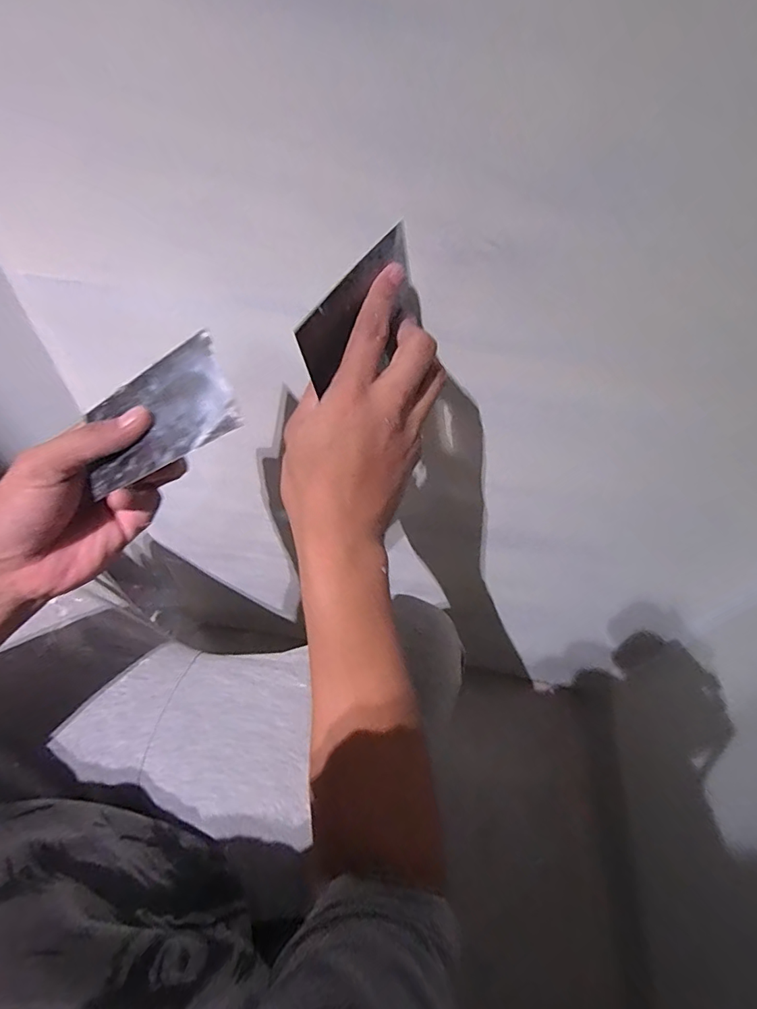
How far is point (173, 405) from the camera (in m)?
0.30
